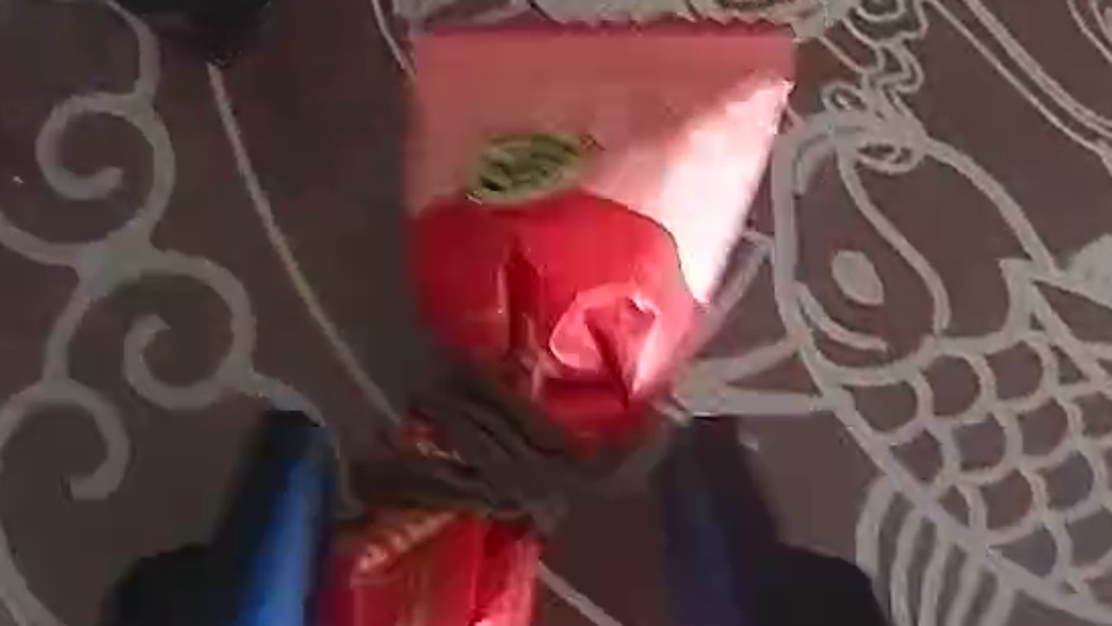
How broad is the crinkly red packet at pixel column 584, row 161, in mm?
31 millimetres
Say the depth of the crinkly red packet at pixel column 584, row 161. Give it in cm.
11.5 centimetres
